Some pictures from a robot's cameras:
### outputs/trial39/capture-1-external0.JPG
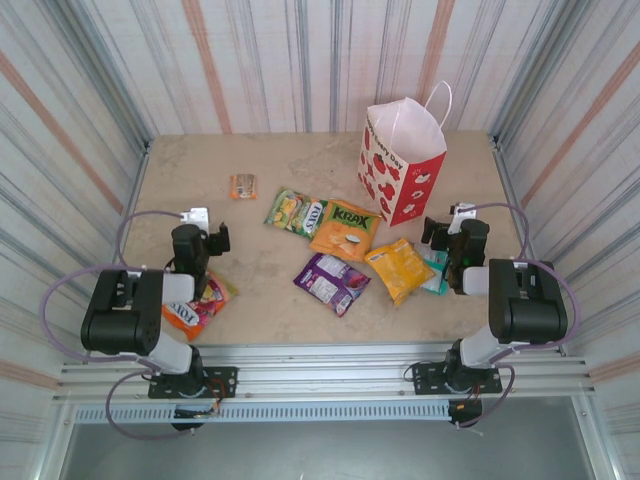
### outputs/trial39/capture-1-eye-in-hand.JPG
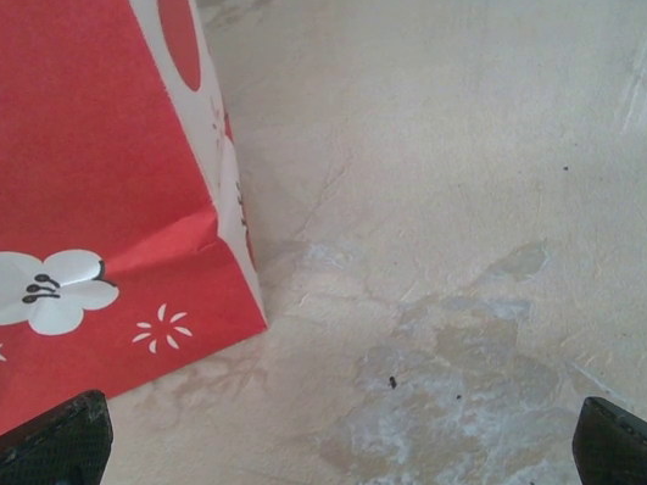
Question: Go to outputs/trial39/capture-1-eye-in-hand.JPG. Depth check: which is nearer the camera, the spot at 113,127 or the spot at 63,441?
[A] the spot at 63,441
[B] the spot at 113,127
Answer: [A]

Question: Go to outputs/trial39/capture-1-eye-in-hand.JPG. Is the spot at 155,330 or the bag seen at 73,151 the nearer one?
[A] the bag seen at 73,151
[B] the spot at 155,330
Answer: [A]

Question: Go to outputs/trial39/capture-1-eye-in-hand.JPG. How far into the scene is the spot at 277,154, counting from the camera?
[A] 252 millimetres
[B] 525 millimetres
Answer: [A]

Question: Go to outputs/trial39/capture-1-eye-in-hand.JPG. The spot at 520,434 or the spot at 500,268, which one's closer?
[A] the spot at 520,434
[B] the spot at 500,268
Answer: [A]

